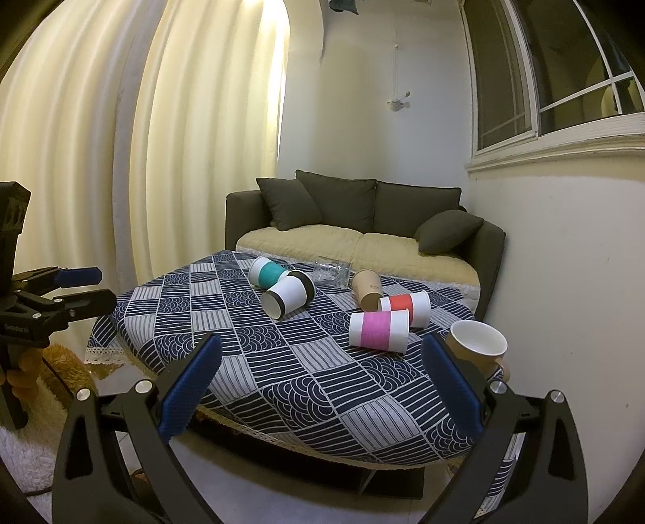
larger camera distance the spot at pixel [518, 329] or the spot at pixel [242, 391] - the spot at pixel [518, 329]
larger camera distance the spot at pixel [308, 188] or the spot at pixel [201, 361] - the spot at pixel [308, 188]
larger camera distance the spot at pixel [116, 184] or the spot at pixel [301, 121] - the spot at pixel [301, 121]
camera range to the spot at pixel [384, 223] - 147 centimeters
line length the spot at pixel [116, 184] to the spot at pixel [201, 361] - 95 centimeters
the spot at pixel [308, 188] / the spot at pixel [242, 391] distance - 138 centimeters
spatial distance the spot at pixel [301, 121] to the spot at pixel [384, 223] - 98 centimeters
